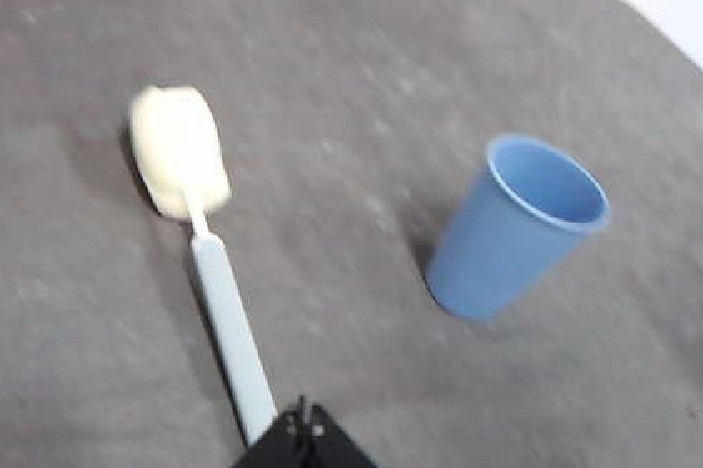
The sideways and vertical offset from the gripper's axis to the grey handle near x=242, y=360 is 3 centimetres left and 11 centimetres down.
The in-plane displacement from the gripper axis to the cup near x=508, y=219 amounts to 12 centimetres right and 5 centimetres down.
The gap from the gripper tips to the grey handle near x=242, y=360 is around 27 centimetres.
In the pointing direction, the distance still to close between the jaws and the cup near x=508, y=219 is 31 centimetres.
